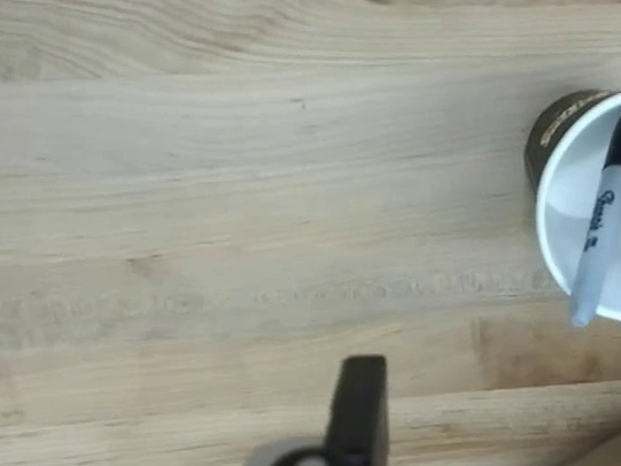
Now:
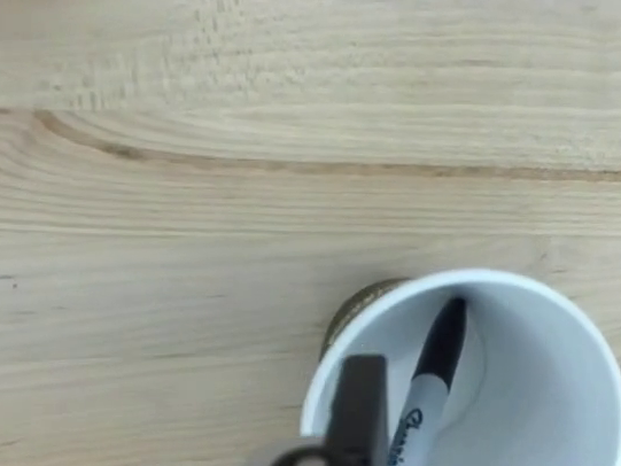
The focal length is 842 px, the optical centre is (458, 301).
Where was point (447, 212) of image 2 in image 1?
out of view
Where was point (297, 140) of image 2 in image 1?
out of view
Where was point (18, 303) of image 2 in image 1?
[306, 119]
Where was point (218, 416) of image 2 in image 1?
[449, 202]
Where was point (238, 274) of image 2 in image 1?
[462, 92]
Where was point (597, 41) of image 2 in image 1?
out of view
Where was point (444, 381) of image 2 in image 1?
out of view
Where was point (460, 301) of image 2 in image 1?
out of view
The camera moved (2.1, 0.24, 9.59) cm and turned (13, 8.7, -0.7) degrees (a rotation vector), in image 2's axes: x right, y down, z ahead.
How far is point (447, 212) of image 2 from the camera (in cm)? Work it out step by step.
Match in image 1: out of view, so can't triangulate
Depth ≈ 31.7 cm
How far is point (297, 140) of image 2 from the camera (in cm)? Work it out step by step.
Match in image 1: out of view, so can't triangulate
Depth ≈ 30.0 cm
